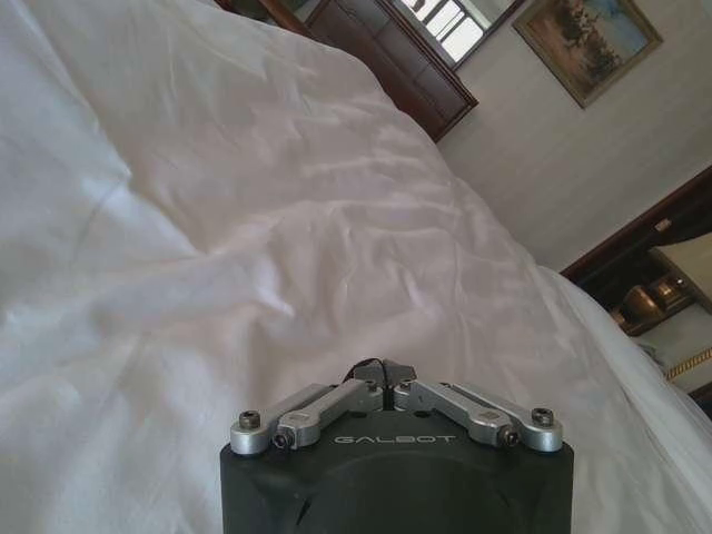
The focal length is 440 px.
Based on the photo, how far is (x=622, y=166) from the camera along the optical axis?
324.8 cm

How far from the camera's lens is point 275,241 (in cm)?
29.5

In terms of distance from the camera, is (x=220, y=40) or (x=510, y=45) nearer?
(x=220, y=40)

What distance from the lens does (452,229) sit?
0.769 meters

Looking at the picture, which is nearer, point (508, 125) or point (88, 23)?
point (88, 23)

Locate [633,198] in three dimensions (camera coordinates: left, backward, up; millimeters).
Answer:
(-2106, -3327, 577)

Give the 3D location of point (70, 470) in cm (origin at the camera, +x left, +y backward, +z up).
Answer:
(8.8, -13.4, -6.0)

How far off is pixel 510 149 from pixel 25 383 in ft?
11.660

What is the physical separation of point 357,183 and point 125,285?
390mm

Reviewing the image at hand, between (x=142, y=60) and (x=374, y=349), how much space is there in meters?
0.244

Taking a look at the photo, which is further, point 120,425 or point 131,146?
point 131,146

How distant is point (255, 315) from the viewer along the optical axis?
236mm

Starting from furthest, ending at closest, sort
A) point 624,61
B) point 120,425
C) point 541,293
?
point 624,61, point 541,293, point 120,425

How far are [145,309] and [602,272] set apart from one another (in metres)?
3.846

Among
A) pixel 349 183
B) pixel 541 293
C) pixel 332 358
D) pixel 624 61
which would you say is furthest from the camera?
pixel 624 61

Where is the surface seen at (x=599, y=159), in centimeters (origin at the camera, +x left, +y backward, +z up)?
(-180.1, -325.3, 85.5)

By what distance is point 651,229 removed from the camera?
3283 millimetres

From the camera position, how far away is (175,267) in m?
0.220

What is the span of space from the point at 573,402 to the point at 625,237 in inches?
127.67

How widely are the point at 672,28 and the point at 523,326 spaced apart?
3300 mm

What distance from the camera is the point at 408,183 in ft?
2.512

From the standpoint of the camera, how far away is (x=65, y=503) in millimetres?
128

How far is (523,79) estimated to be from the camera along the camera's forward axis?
3110 millimetres
